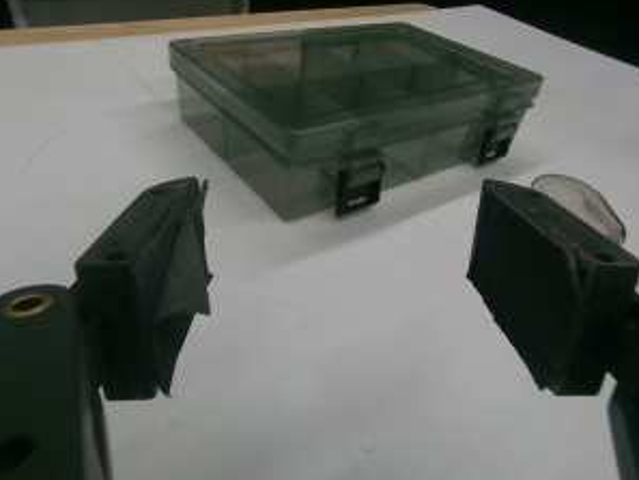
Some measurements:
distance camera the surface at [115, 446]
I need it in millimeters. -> 139 mm
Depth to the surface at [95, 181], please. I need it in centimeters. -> 23.9 cm
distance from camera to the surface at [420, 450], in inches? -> 5.9 in
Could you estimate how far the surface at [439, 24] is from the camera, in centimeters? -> 57.9 cm
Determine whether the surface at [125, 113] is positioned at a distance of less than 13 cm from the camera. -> no
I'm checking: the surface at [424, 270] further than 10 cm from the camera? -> yes
